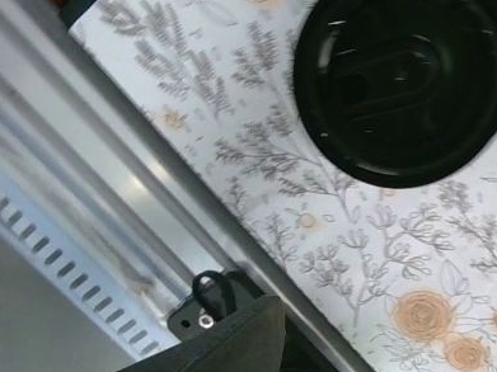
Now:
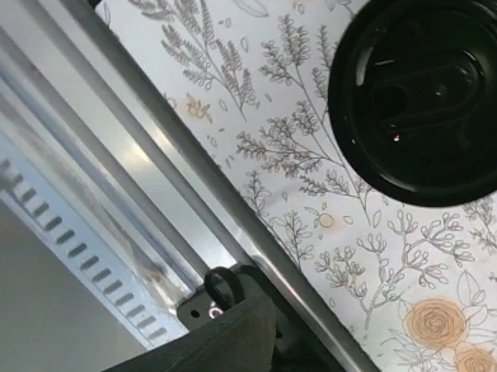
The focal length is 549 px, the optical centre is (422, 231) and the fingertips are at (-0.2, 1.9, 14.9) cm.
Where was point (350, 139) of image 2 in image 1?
[320, 133]
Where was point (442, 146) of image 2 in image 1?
[409, 130]
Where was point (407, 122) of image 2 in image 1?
[371, 108]
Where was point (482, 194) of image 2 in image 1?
[450, 172]
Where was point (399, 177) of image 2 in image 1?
[368, 160]
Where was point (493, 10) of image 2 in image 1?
out of view
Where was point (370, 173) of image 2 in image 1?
[343, 162]
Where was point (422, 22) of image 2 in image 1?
[380, 10]
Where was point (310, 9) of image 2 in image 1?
[277, 14]
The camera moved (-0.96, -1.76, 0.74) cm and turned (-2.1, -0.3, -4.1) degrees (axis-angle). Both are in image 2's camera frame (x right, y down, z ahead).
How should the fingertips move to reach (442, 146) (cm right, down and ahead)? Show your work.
In image 1: (409, 130)
Lens distortion: small
Without the rotation = (409, 130) rotated by (2.1, 0.3, 4.1) degrees = (420, 108)
Disparity in y = 108 − 146 = -38 px
Pixels from centre = 108 − 231 = -123 px
Depth = (focal length × move down − pixels from centre × move ahead) / disparity = (549 × (-1.76) − (-123) × 0.74) / (-38) = (-966.24 − (-91.02)) / (-38) = -875.22 / (-38) = 23.0 cm
Right of the camera = (x − centre x) × depth / focal length = (442 − 422) × 23.0 / 549 = 0.8 cm
Down from the camera = (y − centre y) × depth / focal length = (146 − 231) × 23.0 / 549 = -3.6 cm
From the fingertips = (right, down, depth) − fingertips = (0.8, -3.6, 23.0) − (-0.2, 1.9, 14.9) = (1.0, -5.5, 8.1) cm
Would the fingertips close on that exact spot? no
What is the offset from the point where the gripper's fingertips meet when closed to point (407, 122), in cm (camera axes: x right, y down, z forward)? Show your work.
In image 1: (371, 108)
Lens distortion: small
Without the rotation = (371, 108) rotated by (2.1, 0.3, 4.1) degrees = (383, 83)
Disparity in y = 83 − 122 = -39 px
Pixels from centre = 83 − 231 = -148 px
Depth = (focal length × move down − pixels from centre × move ahead) / disparity = (549 × (-1.76) − (-148) × 0.74) / (-39) = (-966.24 − (-109.52)) / (-39) = -856.72 / (-39) = 22.0 cm
Right of the camera = (x − centre x) × depth / focal length = (407 − 422) × 22.0 / 549 = -0.6 cm
Down from the camera = (y − centre y) × depth / focal length = (122 − 231) × 22.0 / 549 = -4.4 cm
From the fingertips = (right, down, depth) − fingertips = (-0.6, -4.4, 22.0) − (-0.2, 1.9, 14.9) = (-0.4, -6.3, 7.1) cm
Would the fingertips close on that exact spot? no
